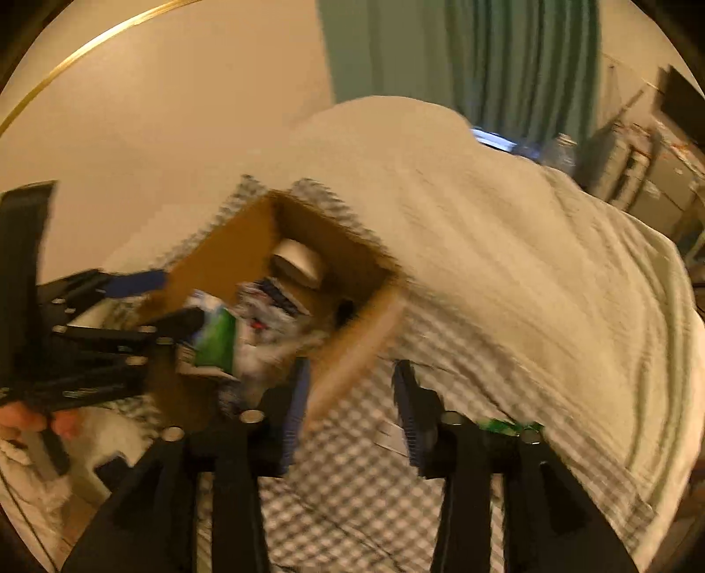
[INFO] distance between the point at [555, 173] and the checked cloth at [353, 485]: 71.4 cm
[INFO] distance from the point at [294, 81] to the point at [469, 136]: 42.7 cm
[INFO] viewer distance to the checked cloth at [353, 485]: 24.2 cm
[INFO] the point at [521, 175] depth (from camera): 42.1 cm
[INFO] 3D distance between the point at [245, 254] and the point at [186, 285]: 9.1 cm
